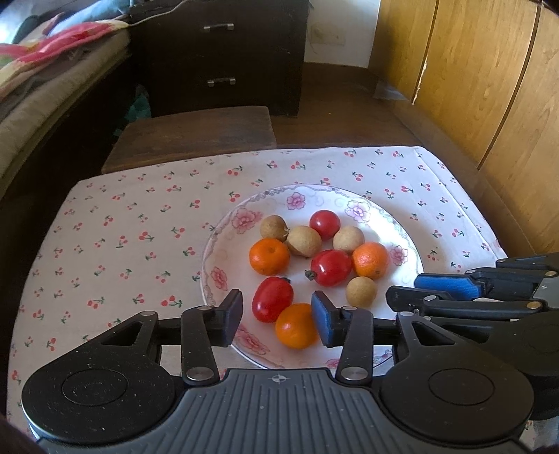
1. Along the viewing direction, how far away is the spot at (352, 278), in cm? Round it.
The camera is 21 cm from the spot at (352, 278).
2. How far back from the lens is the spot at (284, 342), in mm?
166 mm or so.
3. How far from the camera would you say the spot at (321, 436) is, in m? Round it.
Roughly 0.04 m from the viewpoint.
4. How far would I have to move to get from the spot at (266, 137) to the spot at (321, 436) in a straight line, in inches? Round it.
15 in or so.
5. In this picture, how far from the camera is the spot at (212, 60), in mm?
It's about 671 mm away.
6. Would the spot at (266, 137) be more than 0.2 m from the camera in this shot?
yep
